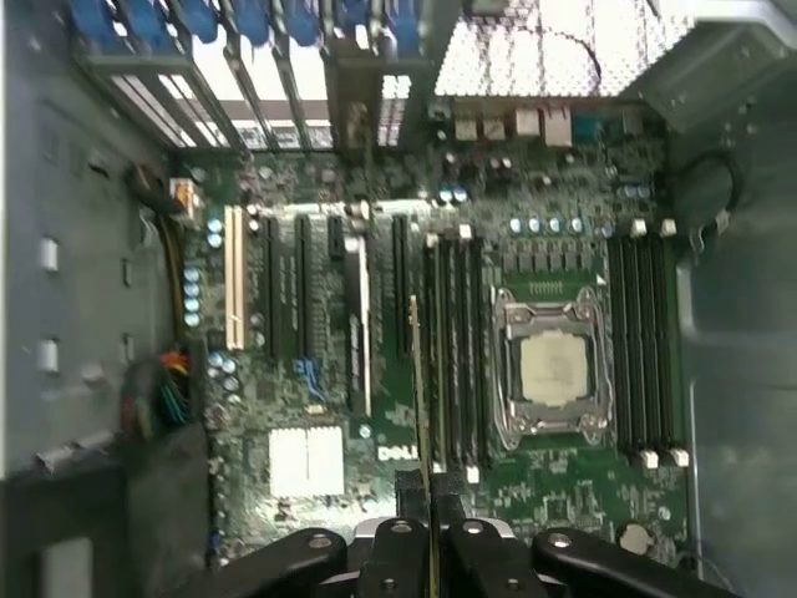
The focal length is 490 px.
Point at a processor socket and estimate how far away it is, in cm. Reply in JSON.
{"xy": [551, 369], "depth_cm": 31.4}
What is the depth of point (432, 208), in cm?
32.0
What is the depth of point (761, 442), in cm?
26.5
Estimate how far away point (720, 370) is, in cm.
29.6
